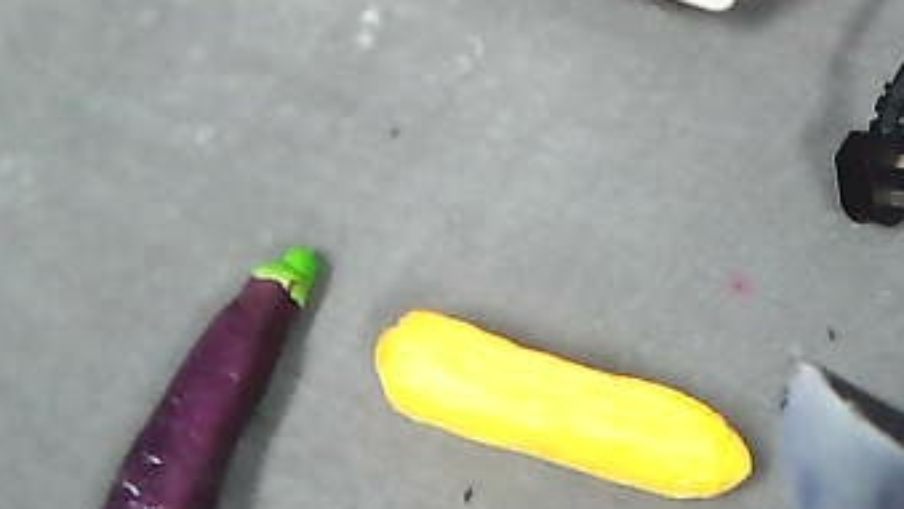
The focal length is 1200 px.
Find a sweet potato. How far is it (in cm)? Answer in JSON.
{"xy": [182, 462], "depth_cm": 41.9}
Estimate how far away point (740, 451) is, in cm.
40.6
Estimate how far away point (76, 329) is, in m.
0.492
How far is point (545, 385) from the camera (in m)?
0.416
